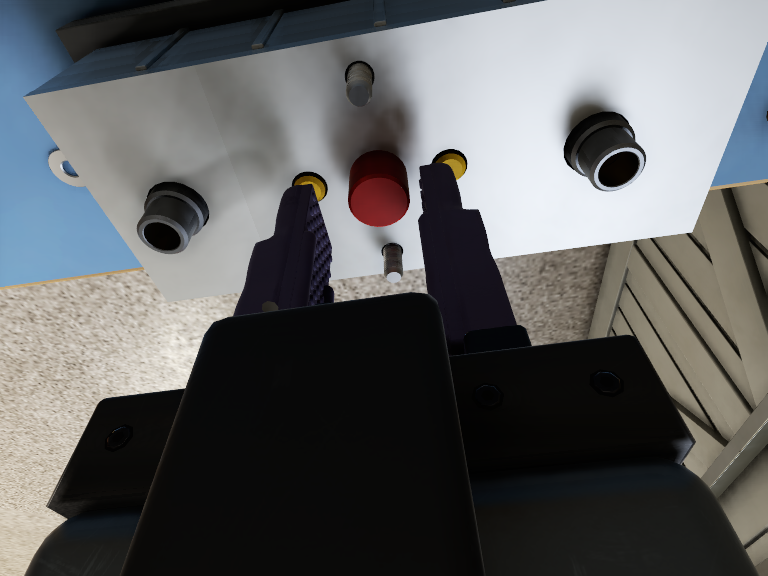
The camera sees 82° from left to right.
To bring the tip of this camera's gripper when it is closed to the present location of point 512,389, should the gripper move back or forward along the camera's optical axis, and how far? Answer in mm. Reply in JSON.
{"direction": "back", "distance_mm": 87}

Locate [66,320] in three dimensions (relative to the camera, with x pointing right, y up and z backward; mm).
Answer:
(-1091, -112, -1526)

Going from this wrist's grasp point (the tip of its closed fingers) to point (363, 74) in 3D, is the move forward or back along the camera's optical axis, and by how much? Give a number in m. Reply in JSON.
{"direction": "back", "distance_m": 0.020}

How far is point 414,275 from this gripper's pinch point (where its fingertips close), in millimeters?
1266

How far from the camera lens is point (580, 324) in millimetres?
1598

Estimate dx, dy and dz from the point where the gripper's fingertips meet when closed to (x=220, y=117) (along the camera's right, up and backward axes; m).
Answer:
(-0.052, 0.031, 0.003)

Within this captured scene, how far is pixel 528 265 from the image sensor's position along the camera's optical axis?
4.590 feet

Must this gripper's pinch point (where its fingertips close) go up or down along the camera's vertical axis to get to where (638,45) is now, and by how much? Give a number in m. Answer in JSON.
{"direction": "up", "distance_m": 0.049}

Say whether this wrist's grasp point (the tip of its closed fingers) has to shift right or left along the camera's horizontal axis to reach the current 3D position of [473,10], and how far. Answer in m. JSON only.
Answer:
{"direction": "right", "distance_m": 0.031}

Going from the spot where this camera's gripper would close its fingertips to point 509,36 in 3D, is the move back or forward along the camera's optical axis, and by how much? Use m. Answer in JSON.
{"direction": "back", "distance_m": 0.018}

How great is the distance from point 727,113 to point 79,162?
0.233 meters

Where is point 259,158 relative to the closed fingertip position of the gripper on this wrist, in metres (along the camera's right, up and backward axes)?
(-0.042, 0.020, -0.008)

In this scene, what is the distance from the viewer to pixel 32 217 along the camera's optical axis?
0.853 ft

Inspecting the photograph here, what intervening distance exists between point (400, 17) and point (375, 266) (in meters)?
0.097

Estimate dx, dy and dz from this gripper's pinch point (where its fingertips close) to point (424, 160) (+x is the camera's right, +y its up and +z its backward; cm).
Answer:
(1.9, 2.0, -1.0)

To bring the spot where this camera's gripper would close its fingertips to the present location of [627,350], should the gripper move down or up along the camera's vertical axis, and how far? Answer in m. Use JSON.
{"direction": "down", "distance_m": 0.038}

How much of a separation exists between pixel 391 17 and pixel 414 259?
0.093m

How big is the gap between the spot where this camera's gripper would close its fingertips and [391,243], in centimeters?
3.9

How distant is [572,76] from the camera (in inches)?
5.75

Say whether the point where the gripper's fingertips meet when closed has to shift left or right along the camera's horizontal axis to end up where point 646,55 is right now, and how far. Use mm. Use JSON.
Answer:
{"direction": "right", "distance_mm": 88}
